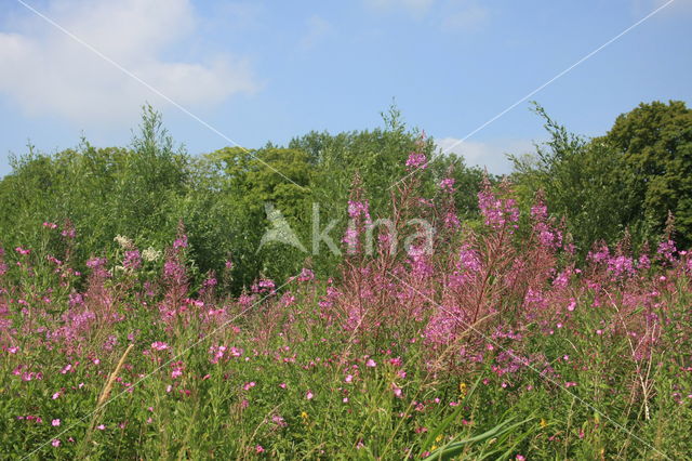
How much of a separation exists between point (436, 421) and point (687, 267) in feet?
16.5

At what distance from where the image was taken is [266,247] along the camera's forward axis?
553 inches

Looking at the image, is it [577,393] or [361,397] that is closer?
[361,397]

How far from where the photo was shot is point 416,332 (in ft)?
12.9

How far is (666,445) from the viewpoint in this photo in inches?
118

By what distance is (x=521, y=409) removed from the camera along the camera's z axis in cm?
348

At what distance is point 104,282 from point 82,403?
3.71 meters

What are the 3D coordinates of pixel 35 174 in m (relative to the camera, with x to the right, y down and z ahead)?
(-9.36, -1.68, 16.00)

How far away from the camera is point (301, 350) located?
14.6 ft

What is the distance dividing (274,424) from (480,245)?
6.19ft

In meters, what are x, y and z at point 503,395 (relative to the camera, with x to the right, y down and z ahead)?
(1.10, 1.15, 3.72)

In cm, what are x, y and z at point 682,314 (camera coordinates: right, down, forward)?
(253, 63, 399)

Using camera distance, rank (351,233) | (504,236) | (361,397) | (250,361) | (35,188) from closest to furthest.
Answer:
(361,397) → (504,236) → (250,361) → (351,233) → (35,188)

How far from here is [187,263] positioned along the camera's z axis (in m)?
11.1

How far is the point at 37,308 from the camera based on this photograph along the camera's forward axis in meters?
4.76

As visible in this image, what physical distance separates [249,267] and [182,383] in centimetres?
1085

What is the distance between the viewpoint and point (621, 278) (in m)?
7.89

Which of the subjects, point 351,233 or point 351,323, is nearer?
point 351,323

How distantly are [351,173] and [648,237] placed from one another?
7.58 metres

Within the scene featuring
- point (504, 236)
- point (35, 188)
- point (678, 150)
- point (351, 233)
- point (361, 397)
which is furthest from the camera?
point (678, 150)

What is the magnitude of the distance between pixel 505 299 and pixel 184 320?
8.09ft

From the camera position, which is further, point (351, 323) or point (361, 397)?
point (351, 323)

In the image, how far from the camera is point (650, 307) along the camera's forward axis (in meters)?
4.59
